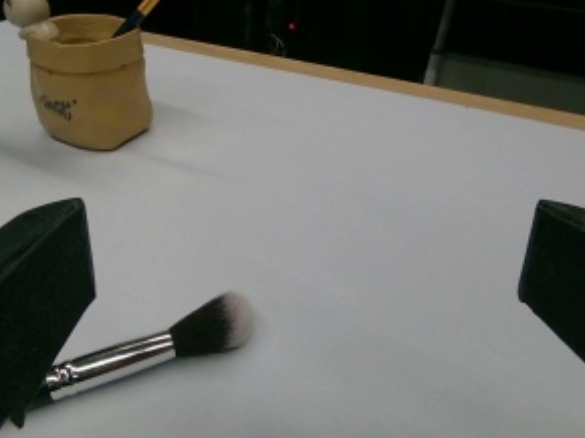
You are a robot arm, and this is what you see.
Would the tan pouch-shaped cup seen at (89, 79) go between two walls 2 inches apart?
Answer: No
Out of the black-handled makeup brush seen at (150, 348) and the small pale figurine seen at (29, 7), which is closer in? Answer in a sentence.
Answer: Of the black-handled makeup brush seen at (150, 348) and the small pale figurine seen at (29, 7), the one in front from the camera's view is the black-handled makeup brush.
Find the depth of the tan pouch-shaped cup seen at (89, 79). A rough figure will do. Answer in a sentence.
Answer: Looking through the camera, the tan pouch-shaped cup seen at (89, 79) is about 0.28 meters away.
